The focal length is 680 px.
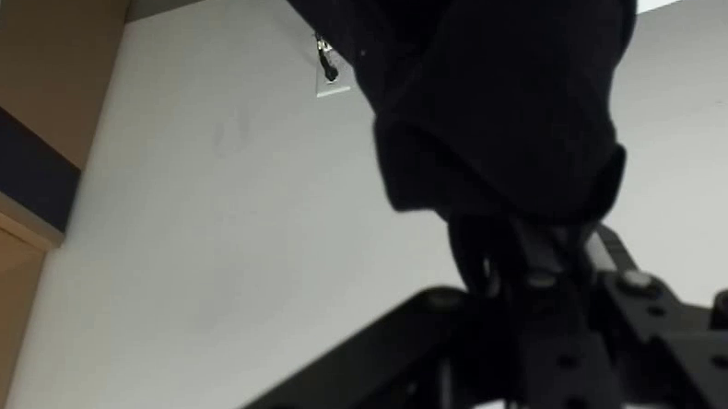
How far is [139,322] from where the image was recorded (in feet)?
4.04

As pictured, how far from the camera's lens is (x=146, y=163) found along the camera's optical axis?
4.725 ft

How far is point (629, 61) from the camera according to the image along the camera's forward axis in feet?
3.65

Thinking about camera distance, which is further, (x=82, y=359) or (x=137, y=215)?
(x=137, y=215)

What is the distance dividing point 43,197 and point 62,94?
22.6cm

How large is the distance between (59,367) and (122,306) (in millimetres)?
140

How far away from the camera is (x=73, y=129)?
1.45 metres

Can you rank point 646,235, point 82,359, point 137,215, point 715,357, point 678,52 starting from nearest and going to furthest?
point 715,357
point 646,235
point 678,52
point 82,359
point 137,215

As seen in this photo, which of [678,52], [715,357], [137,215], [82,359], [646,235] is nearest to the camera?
[715,357]

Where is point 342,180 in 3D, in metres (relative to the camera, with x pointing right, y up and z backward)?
(-0.037, 0.045, -1.229)

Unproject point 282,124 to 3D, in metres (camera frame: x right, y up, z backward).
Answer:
(-0.160, 0.160, -1.361)

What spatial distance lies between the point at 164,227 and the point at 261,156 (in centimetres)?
22.7

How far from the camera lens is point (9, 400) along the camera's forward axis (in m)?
1.24

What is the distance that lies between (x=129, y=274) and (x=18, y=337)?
0.713 ft

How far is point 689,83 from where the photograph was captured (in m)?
1.05

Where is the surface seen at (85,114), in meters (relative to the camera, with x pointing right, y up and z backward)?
(-0.589, 0.193, -1.489)

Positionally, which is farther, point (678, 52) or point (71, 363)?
point (71, 363)

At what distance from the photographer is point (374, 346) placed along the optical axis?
109 mm

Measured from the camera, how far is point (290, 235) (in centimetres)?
121.0

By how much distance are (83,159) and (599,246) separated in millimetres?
1469

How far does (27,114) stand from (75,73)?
0.608 feet

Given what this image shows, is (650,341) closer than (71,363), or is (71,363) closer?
(650,341)

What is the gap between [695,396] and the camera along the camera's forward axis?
9.0 cm
